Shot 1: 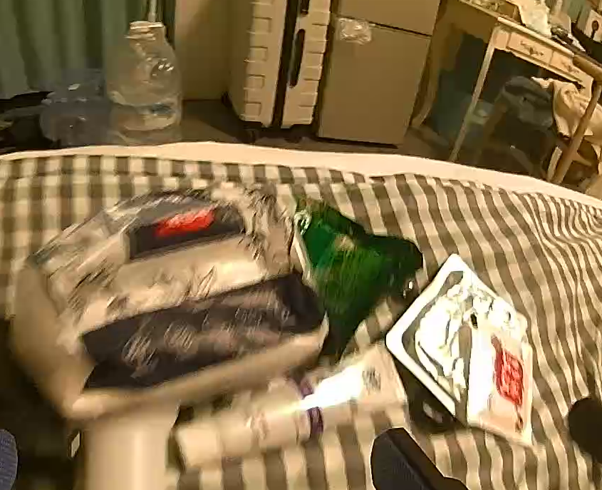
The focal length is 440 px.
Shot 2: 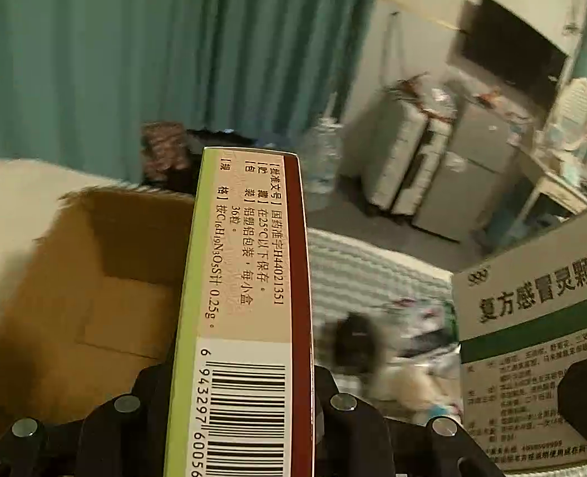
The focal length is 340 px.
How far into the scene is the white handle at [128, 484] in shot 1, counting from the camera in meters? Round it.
Approx. 0.14 metres.
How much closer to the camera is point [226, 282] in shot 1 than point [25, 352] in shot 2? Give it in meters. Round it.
0.06 metres.
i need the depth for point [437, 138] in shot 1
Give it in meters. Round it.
Approx. 1.94 metres.
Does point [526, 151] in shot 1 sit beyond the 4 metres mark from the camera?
No.
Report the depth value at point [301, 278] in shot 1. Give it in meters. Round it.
Approx. 0.18 metres.
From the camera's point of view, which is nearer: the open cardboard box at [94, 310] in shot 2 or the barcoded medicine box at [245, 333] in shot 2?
The barcoded medicine box.
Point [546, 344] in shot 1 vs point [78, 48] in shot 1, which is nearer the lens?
Point [546, 344] in shot 1.
